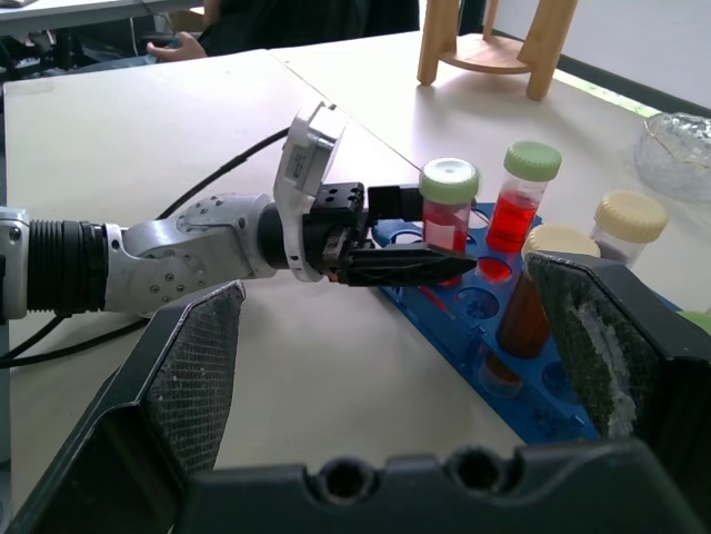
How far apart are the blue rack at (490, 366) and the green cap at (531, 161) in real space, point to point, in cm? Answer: Around 12.2 centimeters.
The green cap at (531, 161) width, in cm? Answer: roughly 3.1 centimeters
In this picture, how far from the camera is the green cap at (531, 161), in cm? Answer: About 25.6 centimeters from the camera.
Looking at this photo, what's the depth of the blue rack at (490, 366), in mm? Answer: It's roughly 254 millimeters from the lens.
